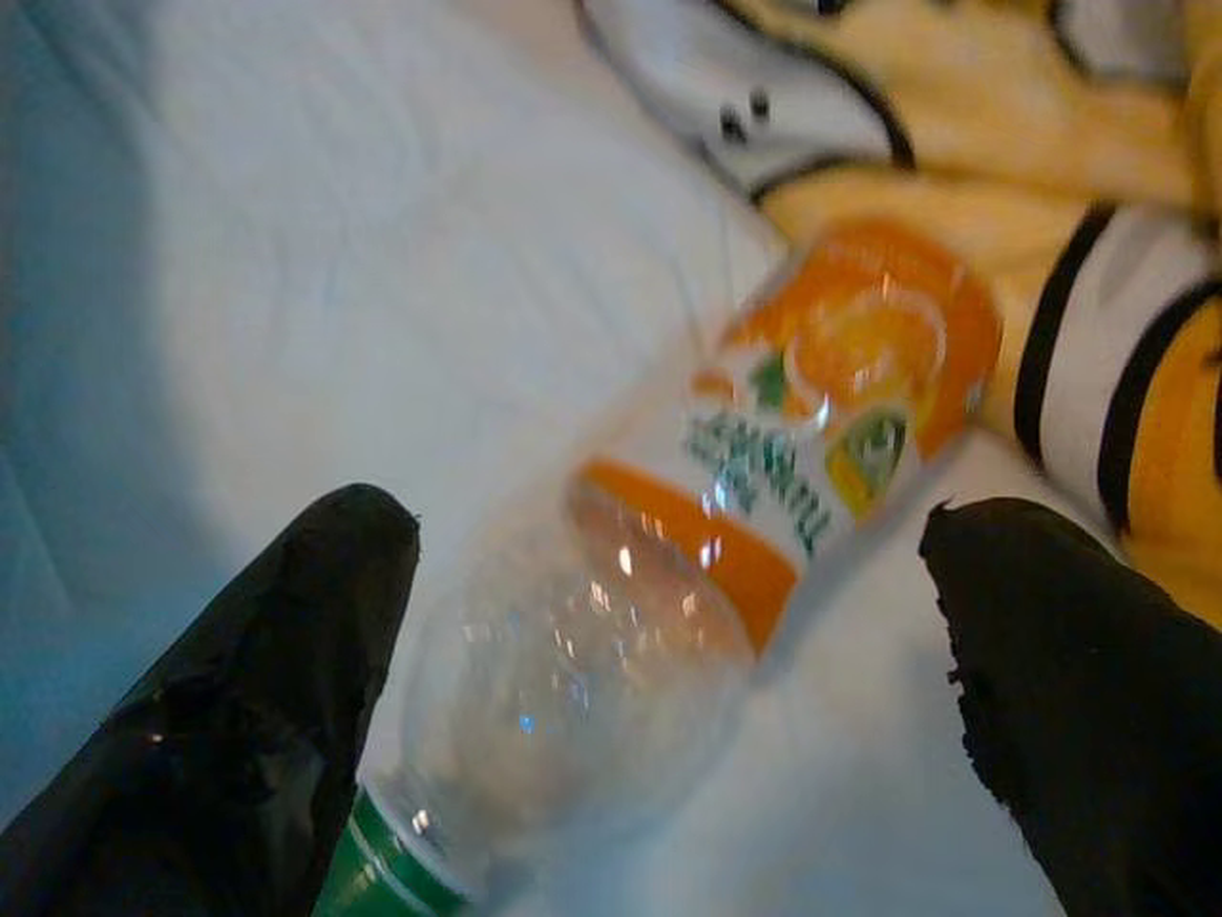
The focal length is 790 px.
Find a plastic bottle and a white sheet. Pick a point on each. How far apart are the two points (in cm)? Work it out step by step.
Plastic bottle: pixel (579, 679), depth ≈ 16.5 cm
White sheet: pixel (371, 239), depth ≈ 24.9 cm
Offset in the image plane ≈ 13.4 cm
Depth offset = 24.9 − 16.5 = 8.4 cm
Straight-line distance = √(offset in the image plane² + depth offset²) = √(13.4² + 8.4²) = 15.8 cm
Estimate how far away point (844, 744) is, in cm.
17.2
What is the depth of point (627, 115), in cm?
25.4
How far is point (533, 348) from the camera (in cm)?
22.5
